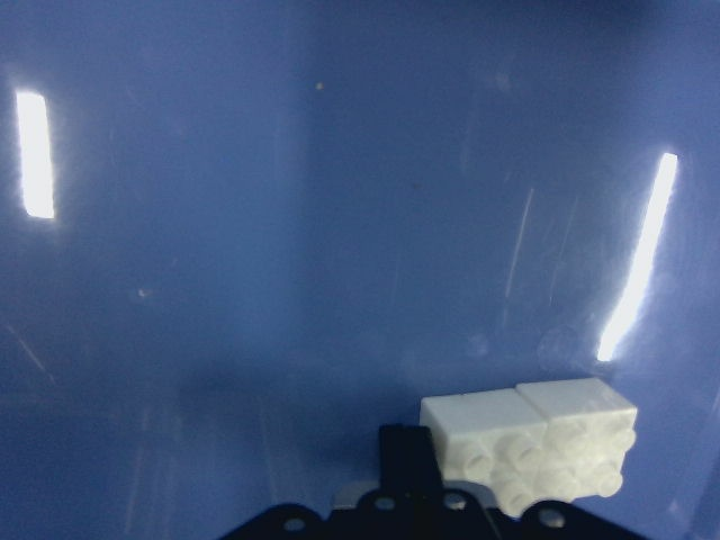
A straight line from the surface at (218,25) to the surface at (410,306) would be 8.5 centimeters long.
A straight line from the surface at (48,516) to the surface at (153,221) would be 8.6 centimeters long.
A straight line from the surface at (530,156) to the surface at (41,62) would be 11.9 centimeters long.
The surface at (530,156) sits 14.4 centimeters from the camera.
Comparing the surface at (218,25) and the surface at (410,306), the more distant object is the surface at (410,306).
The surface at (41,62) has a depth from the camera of 10.6 centimeters.
